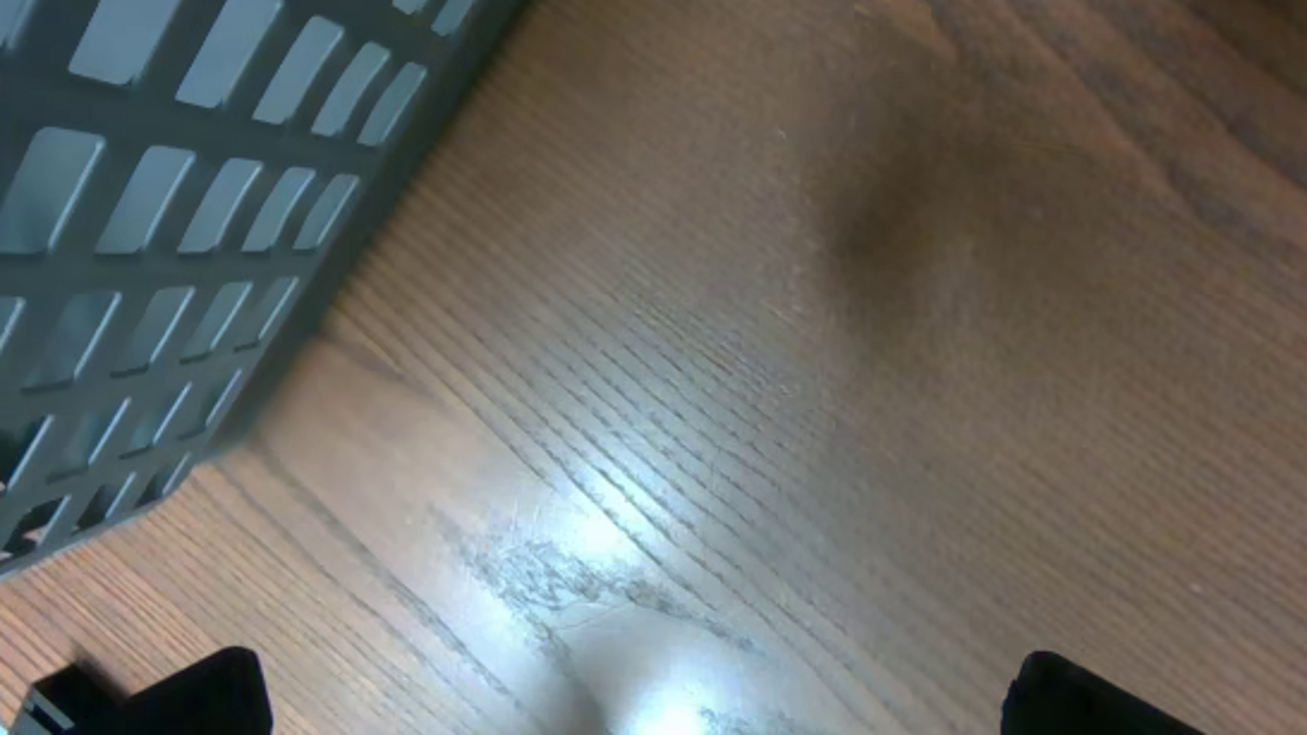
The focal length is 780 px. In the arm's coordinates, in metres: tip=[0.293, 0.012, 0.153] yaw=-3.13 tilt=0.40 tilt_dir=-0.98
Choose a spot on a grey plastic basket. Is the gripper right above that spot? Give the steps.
Grey plastic basket: pixel (125, 254)
Where the gripper would land: (743, 461)
Offset right in the picture ≈ -0.120 m
Offset up in the picture ≈ 0.058 m
Picture right, in the arm's axes = (cos(yaw), sin(yaw)) = (cos(-3.13), sin(-3.13)) = (-1.000, -0.012)
Picture up, in the arm's axes = (-sin(yaw), cos(yaw)) = (0.012, -1.000)
Move = offset right × picture right + offset up × picture up = -0.120 × (-1.000, -0.012) + 0.058 × (0.012, -1.000) = (0.121, -0.057) m
Goal = tip + move = (0.293, 0.012) + (0.121, -0.057) = (0.414, -0.045) m
Distance to move = √(0.121² + (-0.057)²) = 0.134 m
Lined up (within 0.02 m)? 0.134 ≥ 0.02, so no
